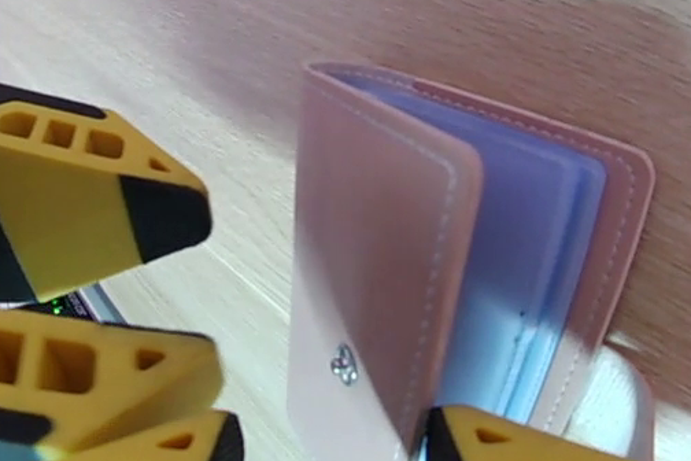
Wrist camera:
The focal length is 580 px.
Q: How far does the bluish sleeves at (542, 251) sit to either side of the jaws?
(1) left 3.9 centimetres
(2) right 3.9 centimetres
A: 2
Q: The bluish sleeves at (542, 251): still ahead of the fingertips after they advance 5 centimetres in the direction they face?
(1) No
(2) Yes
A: 1
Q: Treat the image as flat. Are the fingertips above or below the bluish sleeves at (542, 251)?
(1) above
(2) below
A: 2
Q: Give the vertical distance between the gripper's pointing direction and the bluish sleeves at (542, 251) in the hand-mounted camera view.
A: up 1.9 centimetres
